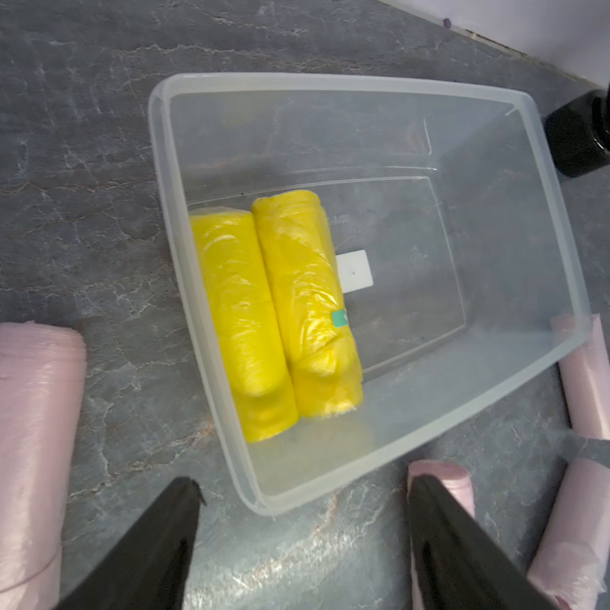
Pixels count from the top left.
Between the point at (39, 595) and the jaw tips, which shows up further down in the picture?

In the picture, the point at (39, 595) appears further down.

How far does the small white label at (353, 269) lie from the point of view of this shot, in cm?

29.3 cm, roughly.

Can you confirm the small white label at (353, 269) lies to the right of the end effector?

Yep.

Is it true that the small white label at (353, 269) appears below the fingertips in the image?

Nope.

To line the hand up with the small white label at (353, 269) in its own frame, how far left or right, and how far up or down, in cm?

You'd move 4.9 cm right and 2.2 cm down.

